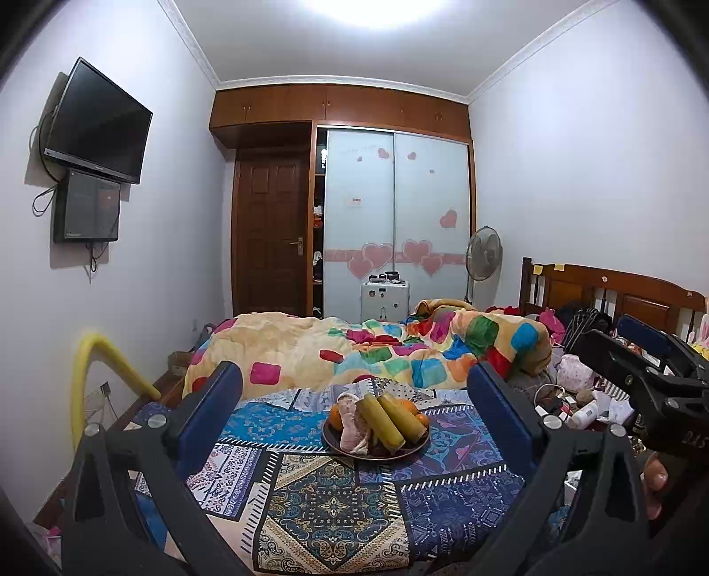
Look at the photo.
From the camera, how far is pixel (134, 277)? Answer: ~119.5 cm
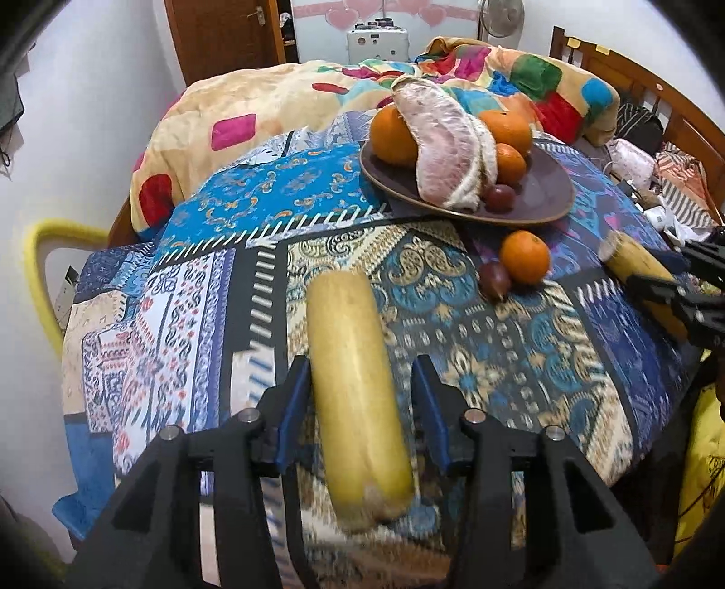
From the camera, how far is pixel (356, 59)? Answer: ~121.3 cm
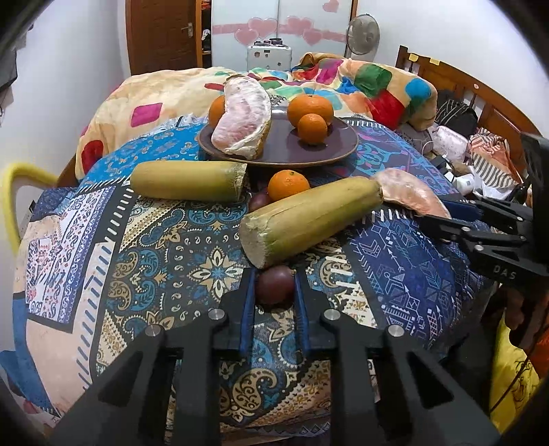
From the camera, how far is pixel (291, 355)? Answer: ~9.4 cm
